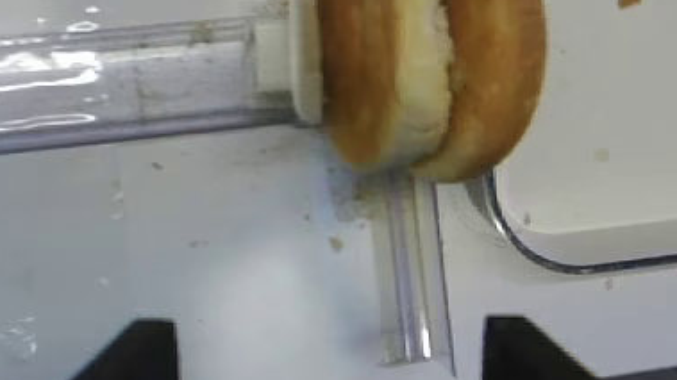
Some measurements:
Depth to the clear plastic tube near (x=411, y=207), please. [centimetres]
~29.2 cm
